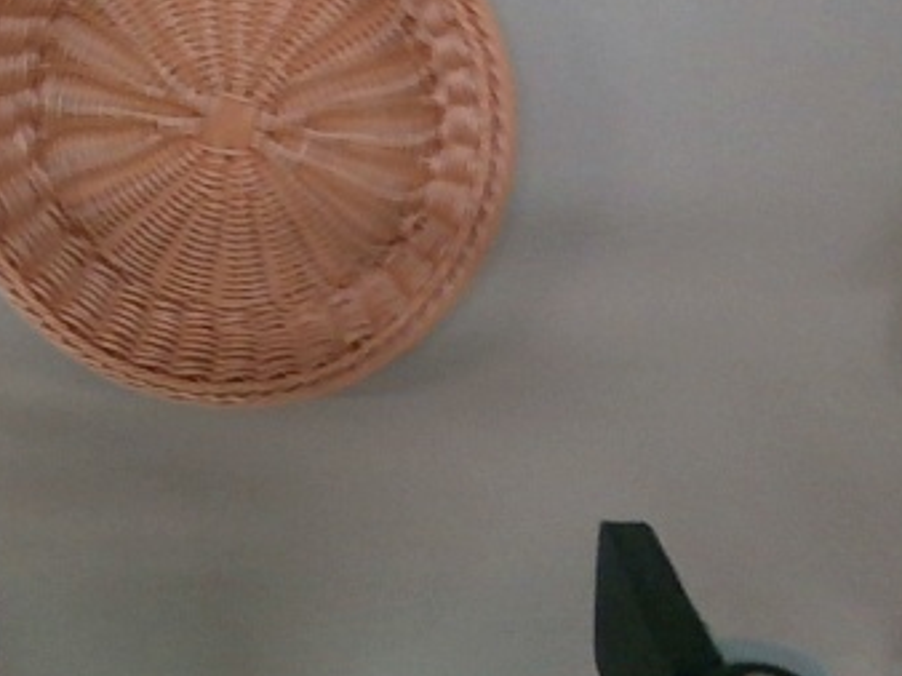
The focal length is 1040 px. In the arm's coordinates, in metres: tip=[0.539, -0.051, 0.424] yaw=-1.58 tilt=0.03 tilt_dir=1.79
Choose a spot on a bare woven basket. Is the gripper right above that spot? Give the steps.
Bare woven basket: pixel (225, 97)
Where the gripper would land: (374, 172)
Offset right in the picture ≈ -0.080 m
Offset up in the picture ≈ 0.042 m
Picture right, in the arm's axes = (cos(yaw), sin(yaw)) = (cos(-1.58), sin(-1.58)) = (-0.009, -1.000)
Picture up, in the arm's axes = (-sin(yaw), cos(yaw)) = (1.000, -0.009)
Move = offset right · picture right + offset up · picture up = -0.080 · (-0.009, -1.000) + 0.042 · (1.000, -0.009) = (0.043, 0.080) m
Goal = tip + move = (0.539, -0.051) + (0.043, 0.080) = (0.582, 0.029) m
Distance to move = √(0.043² + 0.080²) = 0.091 m
Lined up (within 0.02 m)? 0.091 ≥ 0.02, so no
